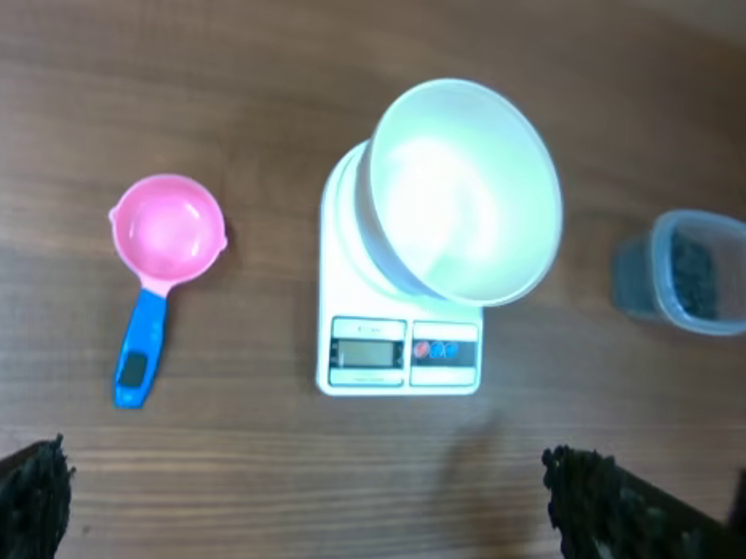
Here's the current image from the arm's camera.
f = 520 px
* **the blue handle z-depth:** 353 millimeters
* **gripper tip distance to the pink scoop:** 318 millimeters
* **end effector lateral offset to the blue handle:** 120 millimeters to the left
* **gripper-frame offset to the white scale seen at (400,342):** 66 millimeters to the right; 155 millimeters down; 294 millimeters forward
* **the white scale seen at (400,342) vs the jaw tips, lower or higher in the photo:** higher
